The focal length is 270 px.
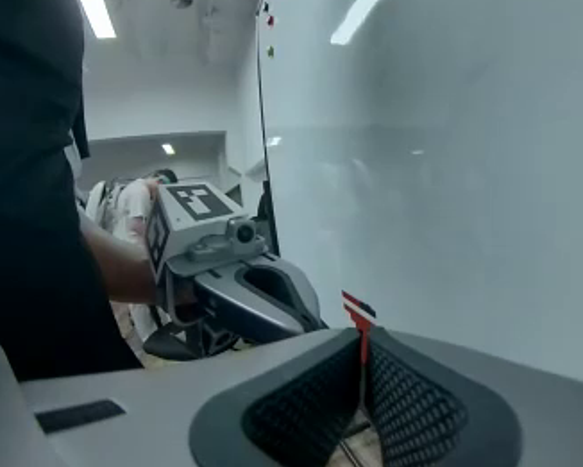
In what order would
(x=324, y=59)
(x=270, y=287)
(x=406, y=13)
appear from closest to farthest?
(x=406, y=13)
(x=270, y=287)
(x=324, y=59)

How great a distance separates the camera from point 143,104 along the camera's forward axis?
315.6 centimetres

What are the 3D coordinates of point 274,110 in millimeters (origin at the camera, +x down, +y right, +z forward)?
(-305, -53, 651)

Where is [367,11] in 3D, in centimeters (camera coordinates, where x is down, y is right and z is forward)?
(-22.4, 6.4, 21.4)

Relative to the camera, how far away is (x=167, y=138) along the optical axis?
3.485 meters

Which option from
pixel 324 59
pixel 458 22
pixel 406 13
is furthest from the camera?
pixel 324 59

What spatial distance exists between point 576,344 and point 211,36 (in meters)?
3.527

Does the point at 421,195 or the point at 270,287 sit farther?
the point at 270,287

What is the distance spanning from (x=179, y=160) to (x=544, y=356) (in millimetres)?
4336

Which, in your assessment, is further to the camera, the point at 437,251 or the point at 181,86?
the point at 181,86

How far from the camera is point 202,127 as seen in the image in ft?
11.057

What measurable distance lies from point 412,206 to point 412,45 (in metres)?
0.135

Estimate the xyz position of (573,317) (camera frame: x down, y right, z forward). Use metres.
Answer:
(0.051, 0.142, 0.092)

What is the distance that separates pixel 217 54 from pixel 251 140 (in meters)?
1.266

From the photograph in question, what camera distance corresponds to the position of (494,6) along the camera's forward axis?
0.306ft

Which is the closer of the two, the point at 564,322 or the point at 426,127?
the point at 564,322

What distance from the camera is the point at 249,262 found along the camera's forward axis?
0.867 feet

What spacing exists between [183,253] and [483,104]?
0.851 ft

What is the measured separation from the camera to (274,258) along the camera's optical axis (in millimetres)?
282

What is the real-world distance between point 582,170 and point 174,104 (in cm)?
388.8

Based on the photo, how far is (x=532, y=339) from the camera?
11.9 cm

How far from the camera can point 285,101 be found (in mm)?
546

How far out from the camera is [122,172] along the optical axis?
3.769 meters
